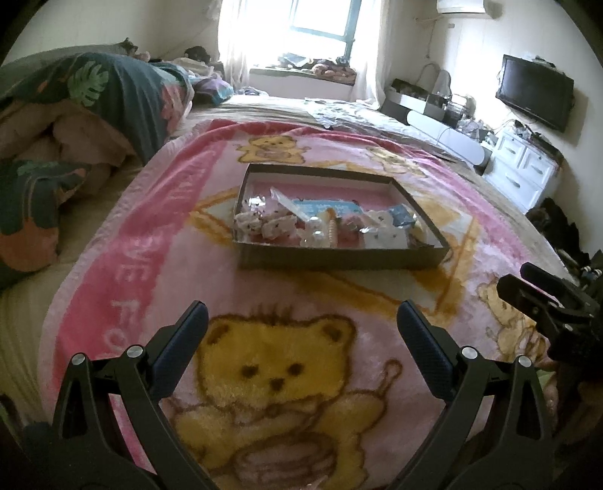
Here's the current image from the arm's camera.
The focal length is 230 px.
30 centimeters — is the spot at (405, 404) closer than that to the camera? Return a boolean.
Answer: true
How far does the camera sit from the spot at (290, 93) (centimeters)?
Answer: I'd estimate 243.5 centimeters.
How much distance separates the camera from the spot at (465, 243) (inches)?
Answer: About 15.0 inches from the camera.
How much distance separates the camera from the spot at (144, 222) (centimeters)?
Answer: Approximately 30.4 centimeters.
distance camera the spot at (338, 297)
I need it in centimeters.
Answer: 25.0 centimeters.
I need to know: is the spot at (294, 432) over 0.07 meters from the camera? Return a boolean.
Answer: true
